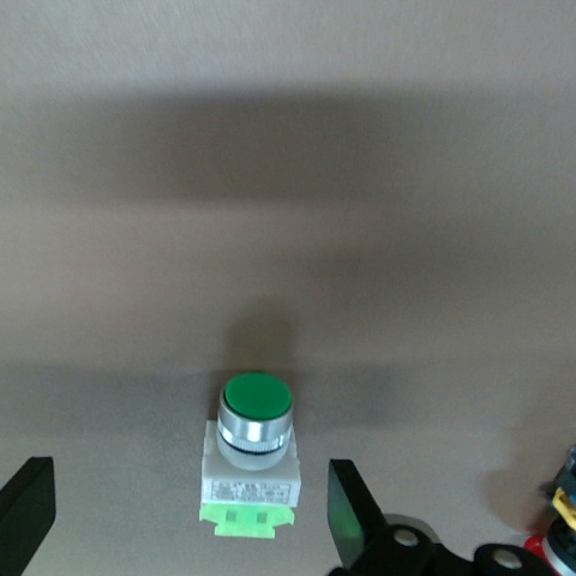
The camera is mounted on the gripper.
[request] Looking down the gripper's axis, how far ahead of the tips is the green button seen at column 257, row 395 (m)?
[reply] Still 0.006 m.
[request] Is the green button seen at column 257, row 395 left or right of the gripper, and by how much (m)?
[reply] Around 0.023 m to the right.
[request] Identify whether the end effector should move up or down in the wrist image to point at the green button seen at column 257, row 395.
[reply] Up.
